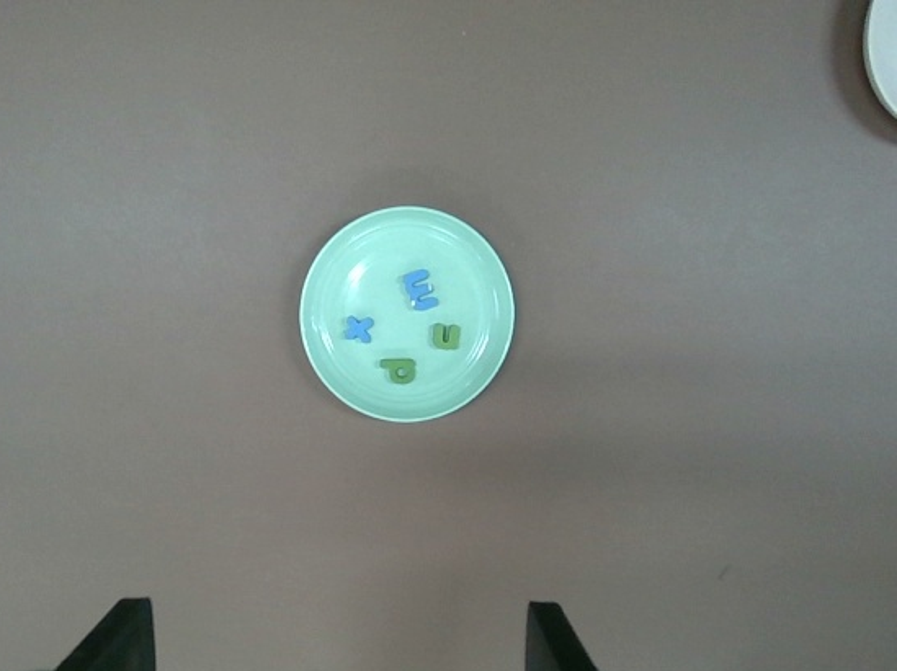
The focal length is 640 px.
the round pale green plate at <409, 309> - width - 200 mm
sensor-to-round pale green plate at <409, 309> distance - 611 mm
